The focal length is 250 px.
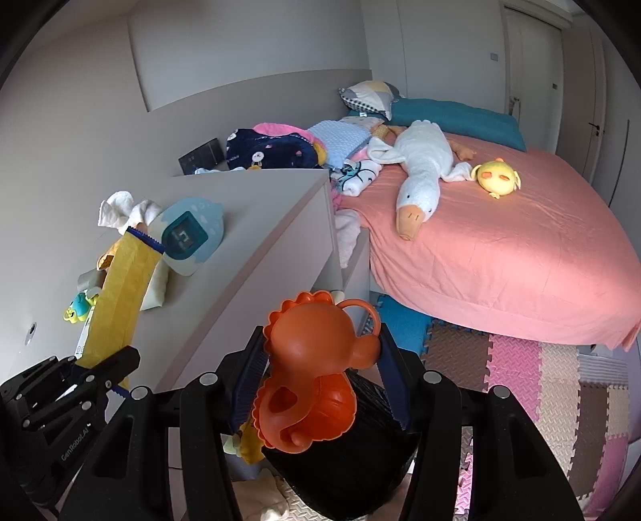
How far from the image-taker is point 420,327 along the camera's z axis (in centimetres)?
96.1

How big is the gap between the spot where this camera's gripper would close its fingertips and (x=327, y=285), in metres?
0.474

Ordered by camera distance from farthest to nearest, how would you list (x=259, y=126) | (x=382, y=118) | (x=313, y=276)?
(x=382, y=118) → (x=259, y=126) → (x=313, y=276)

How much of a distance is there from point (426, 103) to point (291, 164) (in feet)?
4.943

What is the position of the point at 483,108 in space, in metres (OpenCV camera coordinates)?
(1.770, -1.758, 1.788)

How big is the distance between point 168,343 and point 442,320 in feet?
3.351

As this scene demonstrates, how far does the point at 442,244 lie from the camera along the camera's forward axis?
2.291 ft

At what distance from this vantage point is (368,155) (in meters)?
0.923

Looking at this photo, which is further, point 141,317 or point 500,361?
point 500,361

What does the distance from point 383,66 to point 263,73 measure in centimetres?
199.7

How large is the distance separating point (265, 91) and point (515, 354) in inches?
60.13

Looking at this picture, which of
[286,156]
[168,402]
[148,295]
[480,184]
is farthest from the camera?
[480,184]

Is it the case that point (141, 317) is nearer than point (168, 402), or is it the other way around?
point (168, 402)

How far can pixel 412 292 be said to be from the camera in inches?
34.28

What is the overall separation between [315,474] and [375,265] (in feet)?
2.466

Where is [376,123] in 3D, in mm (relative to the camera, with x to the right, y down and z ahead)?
(355, -932, 1342)

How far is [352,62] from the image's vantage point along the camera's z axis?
1551mm

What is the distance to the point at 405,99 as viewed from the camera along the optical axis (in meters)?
1.489

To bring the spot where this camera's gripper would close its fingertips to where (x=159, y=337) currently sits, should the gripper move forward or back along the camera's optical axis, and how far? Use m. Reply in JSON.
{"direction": "forward", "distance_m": 0.073}

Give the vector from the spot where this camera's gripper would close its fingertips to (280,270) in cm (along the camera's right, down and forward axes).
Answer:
(-5.5, -3.6, 19.9)

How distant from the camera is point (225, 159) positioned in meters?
0.742

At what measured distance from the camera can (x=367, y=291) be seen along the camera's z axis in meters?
0.945

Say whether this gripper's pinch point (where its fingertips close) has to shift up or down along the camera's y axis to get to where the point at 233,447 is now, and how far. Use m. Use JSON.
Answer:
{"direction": "down", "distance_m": 0.545}

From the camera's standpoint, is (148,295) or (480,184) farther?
(480,184)

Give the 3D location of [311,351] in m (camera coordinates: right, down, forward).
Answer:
(-0.004, 0.032, 0.095)

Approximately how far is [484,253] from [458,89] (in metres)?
2.376

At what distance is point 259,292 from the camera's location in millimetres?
292
